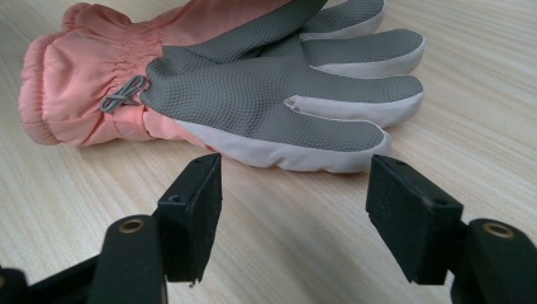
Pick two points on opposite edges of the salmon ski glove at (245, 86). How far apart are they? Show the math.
Physical size: about 19.1 cm
Edge pixels: (23, 86), (421, 86)
Size in the image = 421 - 23 = 398 px
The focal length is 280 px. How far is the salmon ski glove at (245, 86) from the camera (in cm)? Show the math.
Distance from the camera = focal length * physical size / size in the image = 280 * 19.1 / 398 = 13.4 cm
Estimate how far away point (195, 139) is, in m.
0.143
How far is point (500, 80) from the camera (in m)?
0.164
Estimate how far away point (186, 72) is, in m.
0.138
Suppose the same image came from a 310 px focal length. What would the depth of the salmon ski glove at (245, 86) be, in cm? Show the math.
Distance from the camera = focal length * physical size / size in the image = 310 * 19.1 / 398 = 14.9 cm
